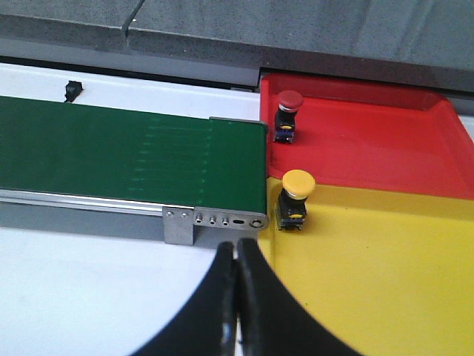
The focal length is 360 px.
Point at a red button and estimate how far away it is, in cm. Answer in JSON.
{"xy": [290, 99], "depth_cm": 51.9}
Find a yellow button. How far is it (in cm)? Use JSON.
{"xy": [298, 182], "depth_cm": 41.0}
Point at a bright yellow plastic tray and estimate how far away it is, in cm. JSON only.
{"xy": [378, 265], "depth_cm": 43.0}
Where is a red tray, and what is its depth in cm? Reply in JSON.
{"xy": [366, 135], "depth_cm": 59.3}
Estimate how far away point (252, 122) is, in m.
0.487
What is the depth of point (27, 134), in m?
0.432
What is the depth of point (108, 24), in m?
0.579
